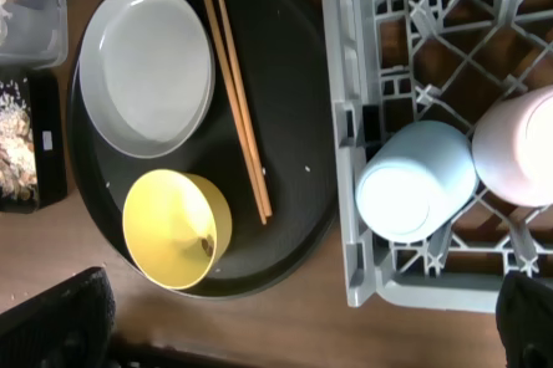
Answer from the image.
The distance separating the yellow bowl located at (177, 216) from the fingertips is 38.0 centimeters.
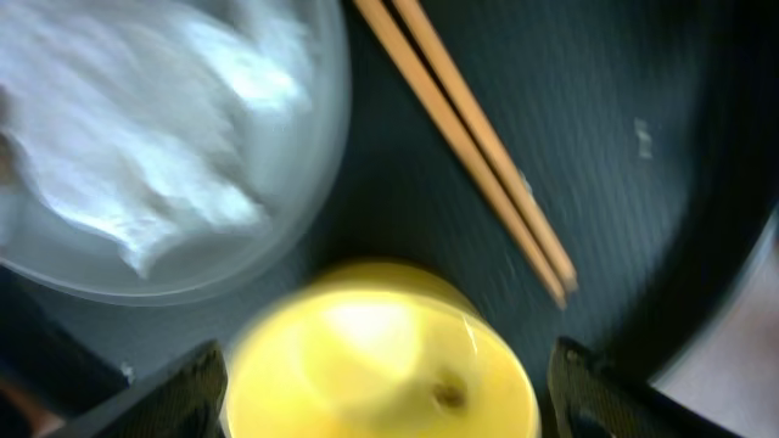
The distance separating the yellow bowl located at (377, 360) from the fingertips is 11.1 centimeters.
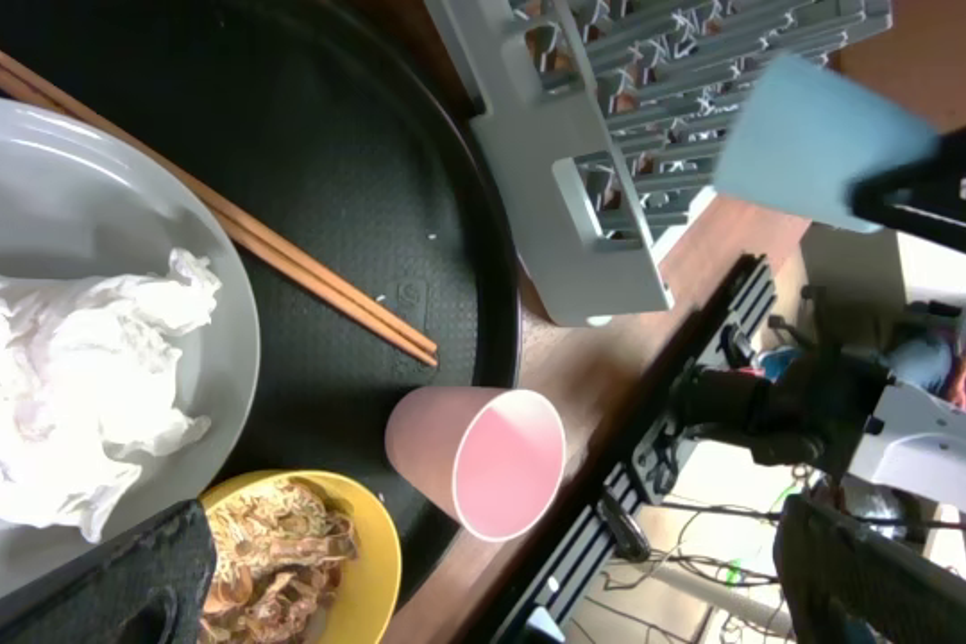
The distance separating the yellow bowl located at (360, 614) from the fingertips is 25.3 centimeters.
